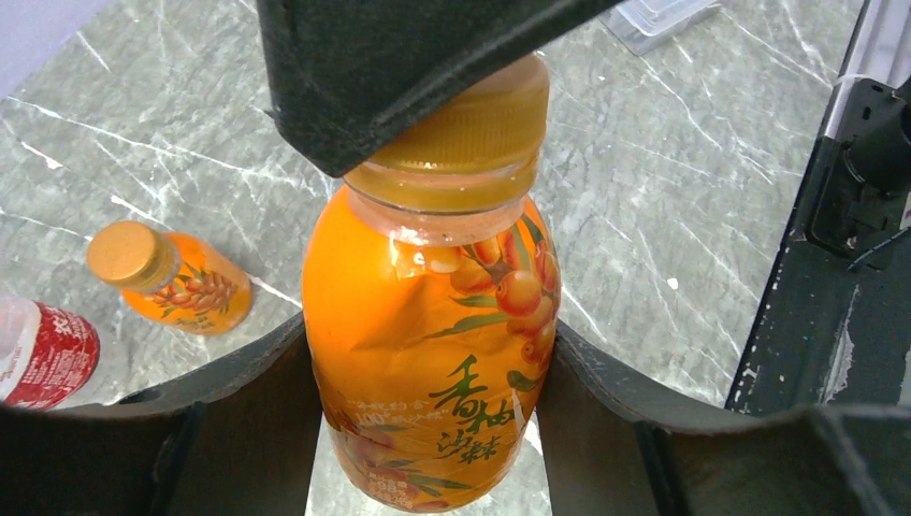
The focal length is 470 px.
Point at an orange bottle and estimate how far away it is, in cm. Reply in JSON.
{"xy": [185, 287], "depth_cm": 30.2}
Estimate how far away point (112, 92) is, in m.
0.447
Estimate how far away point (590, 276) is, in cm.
39.8
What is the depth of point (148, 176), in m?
0.419
